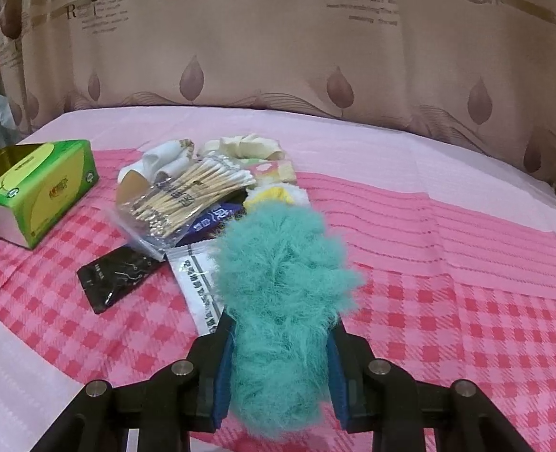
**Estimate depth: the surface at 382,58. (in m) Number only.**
0.386

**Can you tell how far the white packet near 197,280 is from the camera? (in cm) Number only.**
19.9

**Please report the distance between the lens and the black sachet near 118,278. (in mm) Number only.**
199

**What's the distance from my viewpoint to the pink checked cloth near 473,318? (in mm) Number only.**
192

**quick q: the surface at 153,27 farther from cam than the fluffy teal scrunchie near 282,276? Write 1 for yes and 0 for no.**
1

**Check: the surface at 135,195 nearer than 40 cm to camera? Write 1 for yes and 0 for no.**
1

